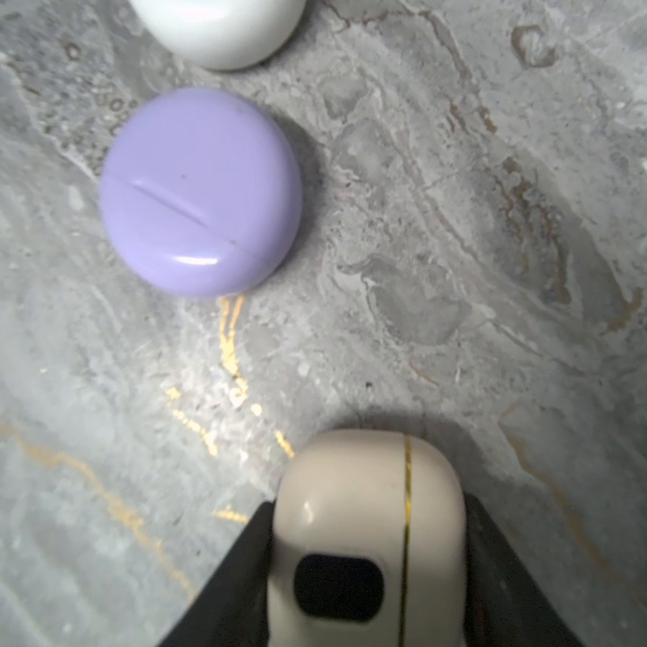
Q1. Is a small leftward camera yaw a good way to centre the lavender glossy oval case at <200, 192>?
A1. yes

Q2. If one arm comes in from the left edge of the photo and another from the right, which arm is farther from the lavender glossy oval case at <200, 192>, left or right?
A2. right

